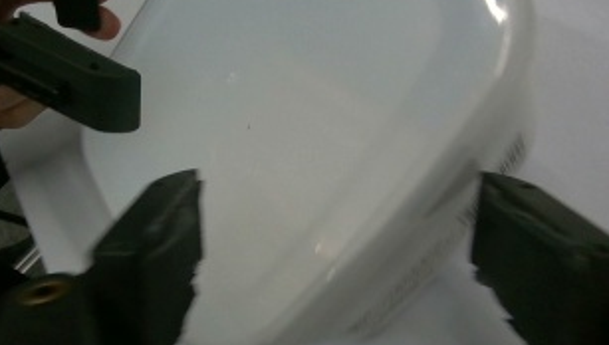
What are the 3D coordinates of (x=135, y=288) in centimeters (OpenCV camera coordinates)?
(-2.7, 1.9, 6.9)

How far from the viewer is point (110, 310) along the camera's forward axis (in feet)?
0.230

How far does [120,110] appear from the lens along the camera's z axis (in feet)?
0.450

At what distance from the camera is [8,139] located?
0.948ft

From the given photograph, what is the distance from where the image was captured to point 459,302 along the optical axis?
14.0cm

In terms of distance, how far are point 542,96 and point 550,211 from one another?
0.101 m

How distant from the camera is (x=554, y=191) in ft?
0.472

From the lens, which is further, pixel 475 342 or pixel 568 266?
pixel 475 342

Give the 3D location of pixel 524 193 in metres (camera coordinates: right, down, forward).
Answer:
(0.043, 0.004, 0.084)

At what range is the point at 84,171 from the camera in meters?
0.246

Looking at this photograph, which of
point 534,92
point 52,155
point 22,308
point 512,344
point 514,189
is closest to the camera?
point 22,308

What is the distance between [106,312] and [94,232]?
16.9 centimetres

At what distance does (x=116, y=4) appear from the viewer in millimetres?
321

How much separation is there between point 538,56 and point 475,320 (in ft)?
0.341

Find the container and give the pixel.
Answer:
[308,147]

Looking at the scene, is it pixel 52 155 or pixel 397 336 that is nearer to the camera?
pixel 397 336

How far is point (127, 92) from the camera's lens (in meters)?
0.135
